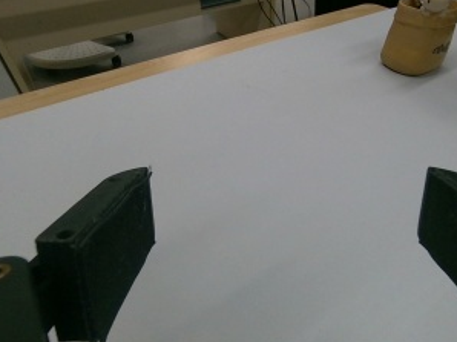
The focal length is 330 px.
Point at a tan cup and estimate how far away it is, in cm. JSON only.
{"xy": [419, 36], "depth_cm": 39.2}
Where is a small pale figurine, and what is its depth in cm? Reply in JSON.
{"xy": [434, 0], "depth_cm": 35.9}
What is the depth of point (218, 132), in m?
0.341
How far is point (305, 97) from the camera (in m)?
0.389
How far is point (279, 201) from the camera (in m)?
0.269
